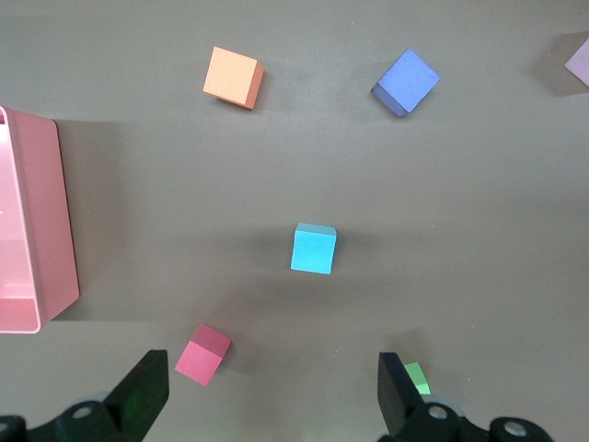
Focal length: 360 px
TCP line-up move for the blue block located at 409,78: right: 156 mm and up: 225 mm
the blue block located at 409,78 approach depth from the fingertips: 318 mm
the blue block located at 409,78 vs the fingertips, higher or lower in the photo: higher
